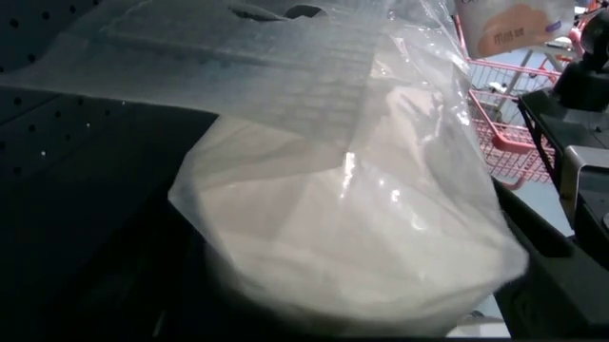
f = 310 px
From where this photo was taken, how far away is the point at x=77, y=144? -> 30.5 centimetres
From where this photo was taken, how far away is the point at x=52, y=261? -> 22.8 centimetres
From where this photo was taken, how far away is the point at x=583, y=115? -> 46.6 centimetres
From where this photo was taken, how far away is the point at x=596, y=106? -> 46.1 centimetres
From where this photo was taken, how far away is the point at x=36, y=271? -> 22.1 centimetres
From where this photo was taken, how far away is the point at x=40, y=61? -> 27.0 centimetres
